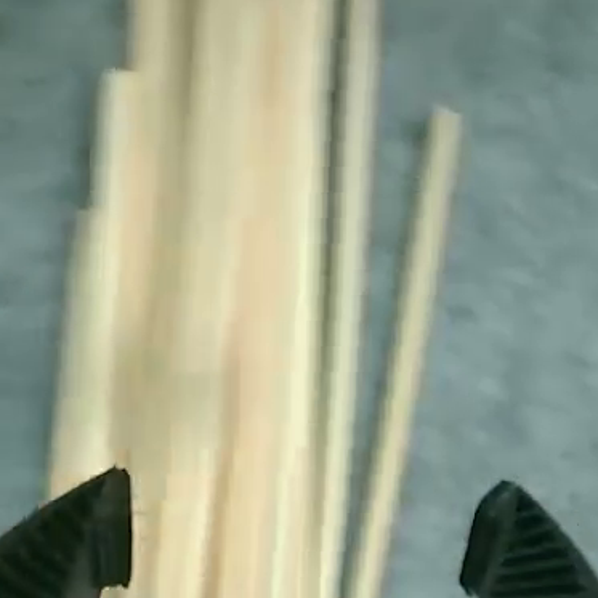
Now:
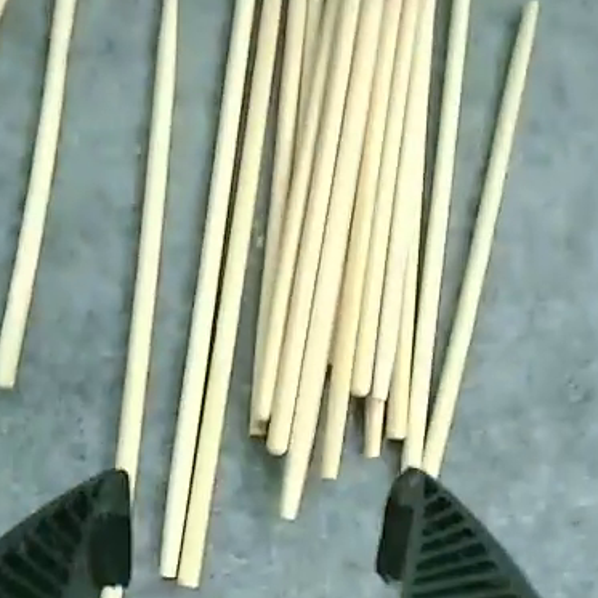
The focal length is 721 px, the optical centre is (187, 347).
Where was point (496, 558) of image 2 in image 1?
on the gripper
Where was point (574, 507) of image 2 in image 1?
out of view
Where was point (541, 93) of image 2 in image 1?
[462, 229]
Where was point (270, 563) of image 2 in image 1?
out of view
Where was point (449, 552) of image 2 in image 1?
on the gripper
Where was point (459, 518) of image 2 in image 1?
on the gripper
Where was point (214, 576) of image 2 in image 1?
out of view
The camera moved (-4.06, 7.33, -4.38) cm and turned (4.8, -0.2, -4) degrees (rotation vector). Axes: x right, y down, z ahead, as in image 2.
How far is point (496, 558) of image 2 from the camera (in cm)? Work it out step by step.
Same point in image 1: it moves with the camera, so can't triangulate
Depth by eye ≈ 10.0 cm
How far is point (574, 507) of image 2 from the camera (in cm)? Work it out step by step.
Same point in image 1: out of view, so can't triangulate
Depth by eye ≈ 21.8 cm
